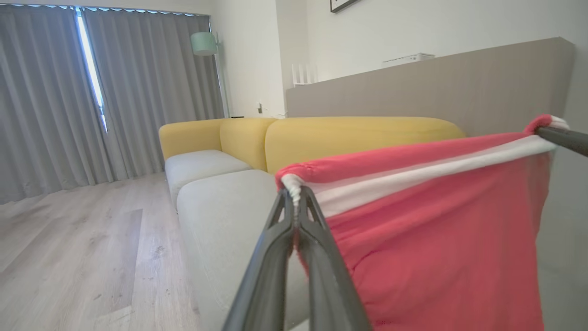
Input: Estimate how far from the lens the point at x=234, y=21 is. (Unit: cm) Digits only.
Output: 229
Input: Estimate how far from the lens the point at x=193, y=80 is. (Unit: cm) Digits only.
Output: 303
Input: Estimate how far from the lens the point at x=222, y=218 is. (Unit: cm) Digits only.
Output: 84
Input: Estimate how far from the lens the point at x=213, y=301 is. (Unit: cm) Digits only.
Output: 53
